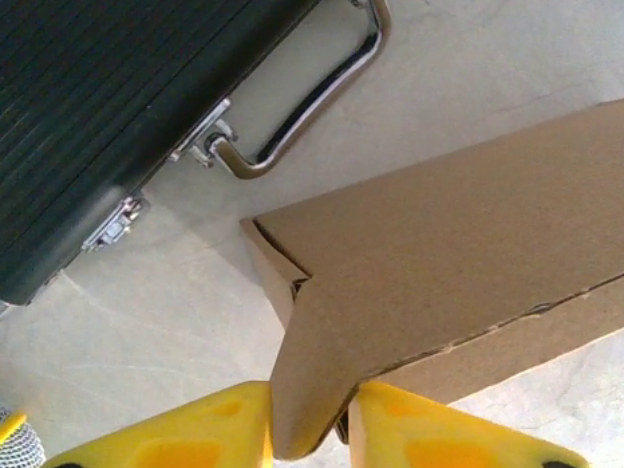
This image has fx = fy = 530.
how much to nudge the hand left or right for the cardboard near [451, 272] 3.1 cm to the right
How far in the gripper's pointing direction does the metal handle lie beyond the fingertips? 17.5 cm
Report the depth value at the cardboard. 11.7 cm
Distance, please: fingertips to the black case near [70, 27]. 14.3 cm
The metal handle: lateral and vertical shift needed to align the TCP? 1.1 cm to the right, 1.7 cm up
